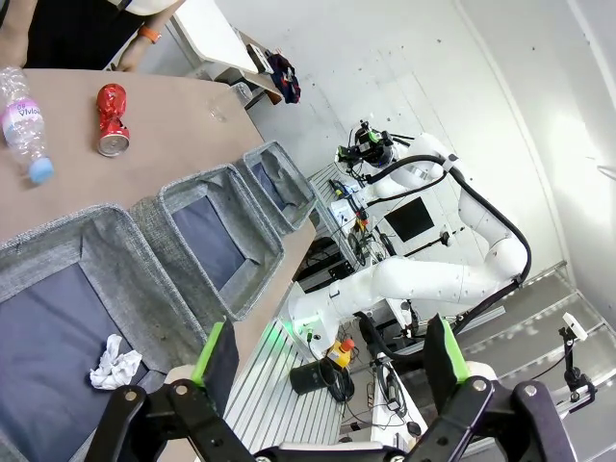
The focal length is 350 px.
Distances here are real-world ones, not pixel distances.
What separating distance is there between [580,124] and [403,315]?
2134 millimetres

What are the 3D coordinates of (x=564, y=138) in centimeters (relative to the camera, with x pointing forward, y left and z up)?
(246.3, -226.6, 87.6)

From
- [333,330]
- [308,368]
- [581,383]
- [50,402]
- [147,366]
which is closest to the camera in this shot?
[50,402]

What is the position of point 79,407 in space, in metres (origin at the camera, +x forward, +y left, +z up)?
(0.272, 0.239, -0.177)

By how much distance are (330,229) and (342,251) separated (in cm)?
15.2

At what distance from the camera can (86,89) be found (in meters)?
0.469

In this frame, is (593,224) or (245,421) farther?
(593,224)

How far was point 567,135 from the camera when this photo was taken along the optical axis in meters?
2.401

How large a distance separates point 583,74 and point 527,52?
0.740 m

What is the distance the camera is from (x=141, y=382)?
14.12 inches

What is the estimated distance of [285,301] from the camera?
3.513 feet

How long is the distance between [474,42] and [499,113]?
0.794 m

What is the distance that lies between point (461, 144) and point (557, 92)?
122.8 cm

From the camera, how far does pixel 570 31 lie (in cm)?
168.2

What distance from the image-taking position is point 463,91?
3172 millimetres

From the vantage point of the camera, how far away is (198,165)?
0.713 metres

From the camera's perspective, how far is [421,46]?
3115 mm

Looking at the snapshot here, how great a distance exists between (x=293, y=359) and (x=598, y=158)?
9.079 feet

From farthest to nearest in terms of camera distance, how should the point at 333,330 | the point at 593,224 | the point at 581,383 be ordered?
the point at 593,224
the point at 333,330
the point at 581,383

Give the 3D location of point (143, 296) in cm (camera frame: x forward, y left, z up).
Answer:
(39.4, 20.6, -7.5)

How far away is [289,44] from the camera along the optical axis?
10.759ft

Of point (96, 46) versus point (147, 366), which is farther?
point (96, 46)

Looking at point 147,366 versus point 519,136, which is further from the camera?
point 519,136
